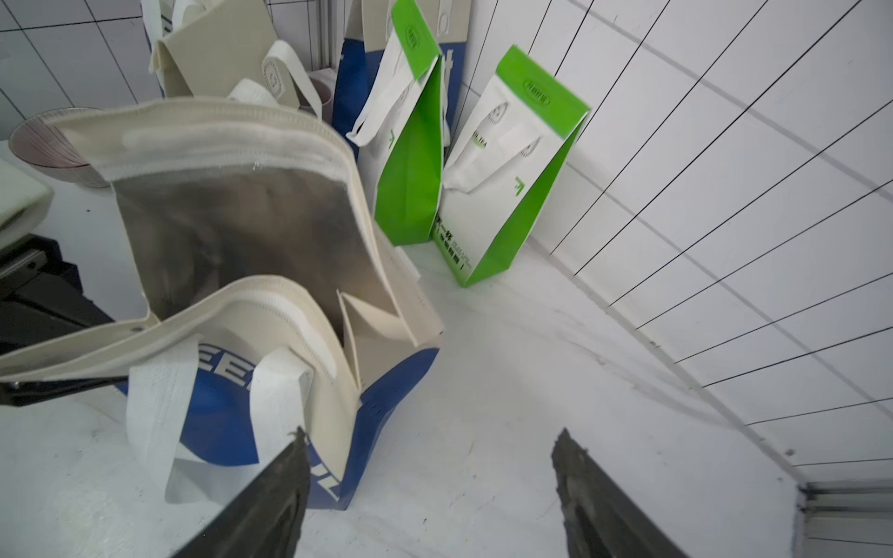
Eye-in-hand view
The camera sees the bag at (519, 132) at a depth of 0.332 metres.
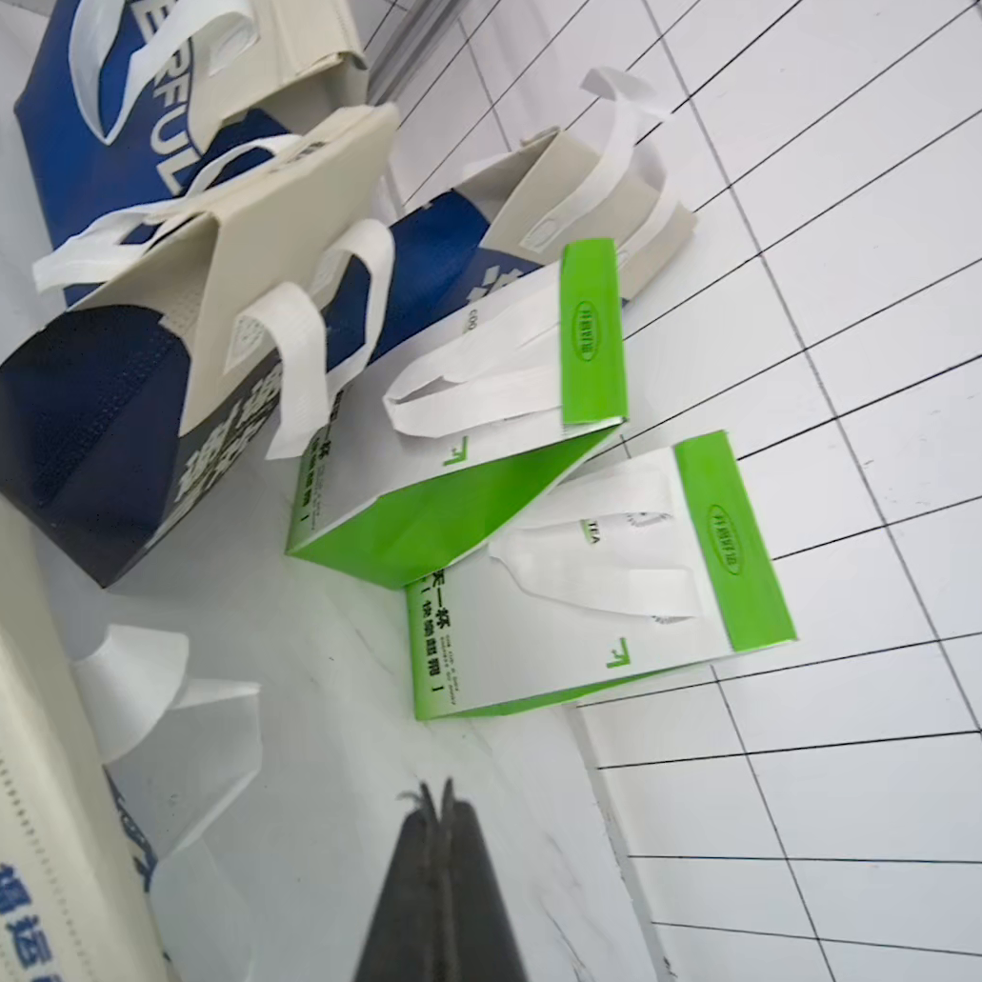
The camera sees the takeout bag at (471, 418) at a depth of 0.344 metres.
